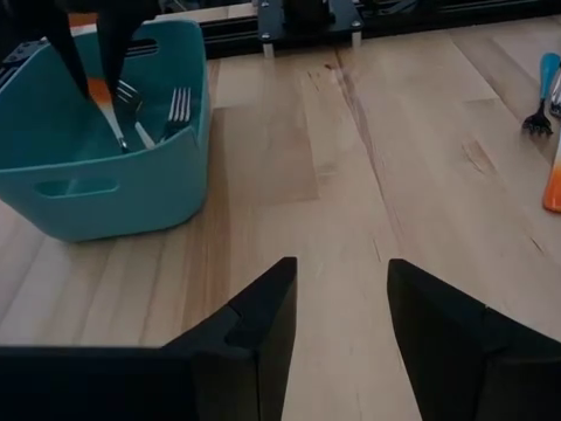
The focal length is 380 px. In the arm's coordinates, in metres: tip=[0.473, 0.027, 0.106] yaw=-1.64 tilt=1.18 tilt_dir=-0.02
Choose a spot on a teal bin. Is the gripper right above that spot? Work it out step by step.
Teal bin: pixel (91, 176)
Going straight down, the gripper lands at: (360, 417)
Gap right in the picture ≈ -0.143 m
Gap up in the picture ≈ 0.107 m
Picture right, in the arm's axes = (cos(yaw), sin(yaw)) = (cos(-1.64), sin(-1.64)) = (-0.069, -0.998)
Picture up, in the arm's axes = (-sin(yaw), cos(yaw)) = (0.998, -0.069)
Move = gap right × picture right + gap up × picture up = -0.143 × (-0.069, -0.998) + 0.107 × (0.998, -0.069) = (0.117, 0.135) m
Goal = tip + move = (0.473, 0.027) + (0.117, 0.135) = (0.590, 0.162) m
Length of the move = √(0.117² + 0.135²) = 0.179 m
Lined up (within 0.02 m)? 0.179 ≥ 0.02, so no
